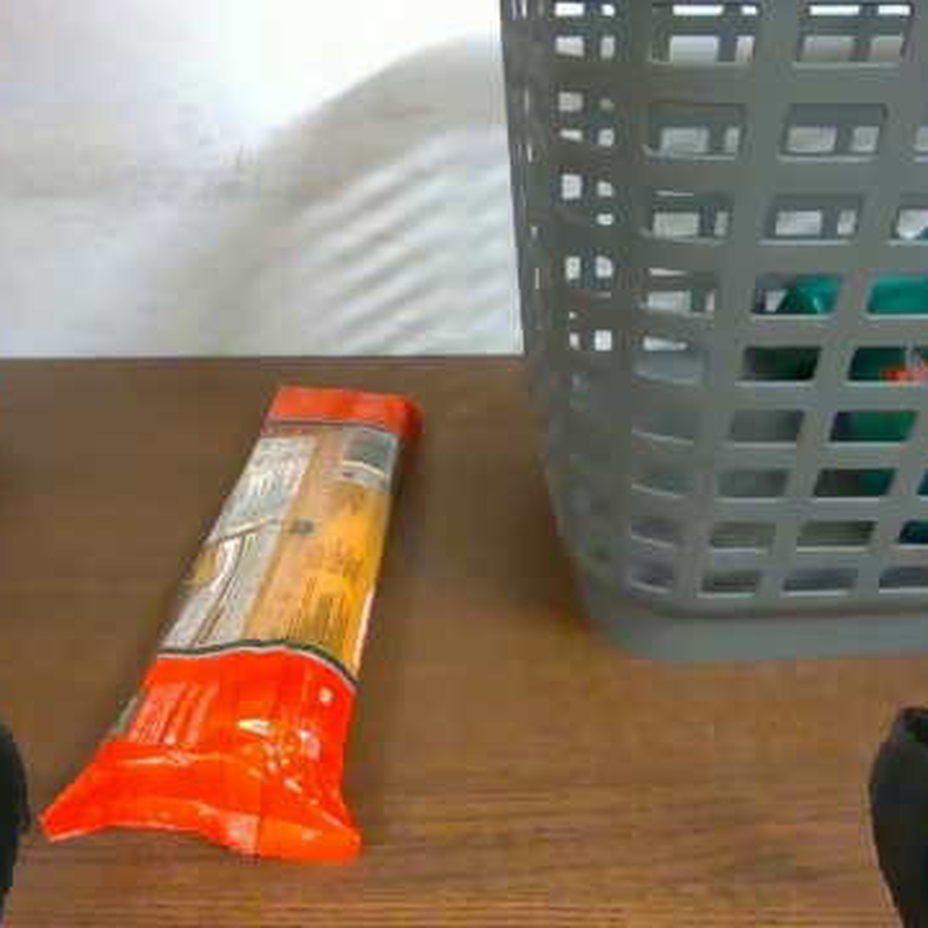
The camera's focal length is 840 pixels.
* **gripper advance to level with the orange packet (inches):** 4.9
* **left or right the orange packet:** left
